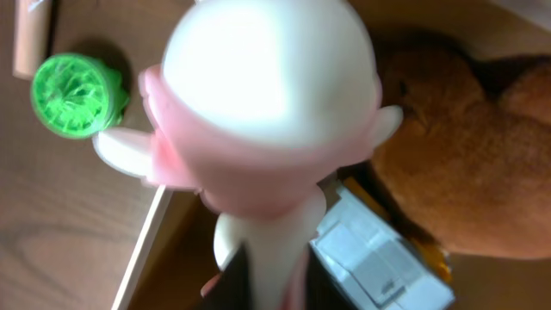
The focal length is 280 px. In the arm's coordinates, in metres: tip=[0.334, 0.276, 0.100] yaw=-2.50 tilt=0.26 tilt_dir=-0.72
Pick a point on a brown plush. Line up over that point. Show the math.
Brown plush: pixel (461, 164)
Going straight down, the gripper lands at: (282, 176)
Error right in the image ~ 0.078 m
Error up in the image ~ 0.027 m
Image right, in the arm's axes = (cos(yaw), sin(yaw)) = (cos(-2.50), sin(-2.50)) = (-0.801, -0.598)
Image up, in the arm's axes = (-sin(yaw), cos(yaw)) = (0.598, -0.801)
Move = error right * image right + error up * image up = 0.078 * (-0.801, -0.598) + 0.027 * (0.598, -0.801) = (-0.046, -0.068) m
Target = tip + move = (0.334, 0.276) + (-0.046, -0.068) = (0.288, 0.208) m
Length of the move = sqrt((-0.046)**2 + (-0.068)**2) = 0.082 m
Lined up before the move (within 0.02 m)? 0.082 >= 0.02, so no
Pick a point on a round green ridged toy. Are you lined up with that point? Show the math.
Round green ridged toy: pixel (79, 98)
Going straight down, the gripper lands at: (282, 176)
Error right in the image ~ -0.128 m
Error up in the image ~ 0.054 m
Image right, in the arm's axes = (cos(yaw), sin(yaw)) = (cos(-2.50), sin(-2.50)) = (-0.801, -0.598)
Image up, in the arm's axes = (-sin(yaw), cos(yaw)) = (0.598, -0.801)
Move = error right * image right + error up * image up = -0.128 * (-0.801, -0.598) + 0.054 * (0.598, -0.801) = (0.135, 0.033) m
Target = tip + move = (0.334, 0.276) + (0.135, 0.033) = (0.469, 0.309) m
Length of the move = sqrt(0.135**2 + 0.033**2) = 0.139 m
Lined up (within 0.02 m)? 0.139 >= 0.02, so no
